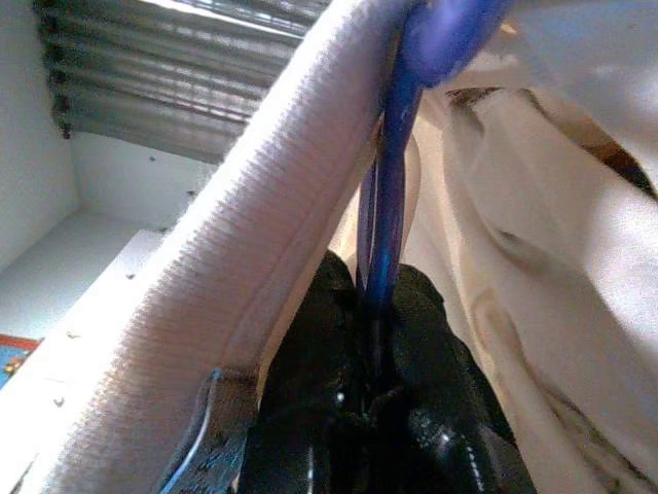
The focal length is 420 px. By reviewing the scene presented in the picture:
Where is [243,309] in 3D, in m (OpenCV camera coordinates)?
(-0.012, 0.009, 0.060)

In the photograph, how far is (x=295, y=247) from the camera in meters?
0.062

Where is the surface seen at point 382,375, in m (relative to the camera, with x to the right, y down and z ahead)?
(0.008, 0.020, 0.064)

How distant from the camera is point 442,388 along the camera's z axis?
0.059 metres

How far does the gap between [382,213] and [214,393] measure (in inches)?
1.47

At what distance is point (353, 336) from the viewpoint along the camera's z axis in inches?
2.62

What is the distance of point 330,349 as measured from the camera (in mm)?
63

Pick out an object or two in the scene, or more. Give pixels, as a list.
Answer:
- blue-purple hanger (396,196)

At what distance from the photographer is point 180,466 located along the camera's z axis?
0.061m

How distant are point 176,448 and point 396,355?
3.5 cm

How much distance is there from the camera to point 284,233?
6.0cm

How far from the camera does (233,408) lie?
0.204 ft

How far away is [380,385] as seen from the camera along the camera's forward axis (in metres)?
0.064

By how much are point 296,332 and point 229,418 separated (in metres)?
0.016

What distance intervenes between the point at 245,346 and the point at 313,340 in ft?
0.034
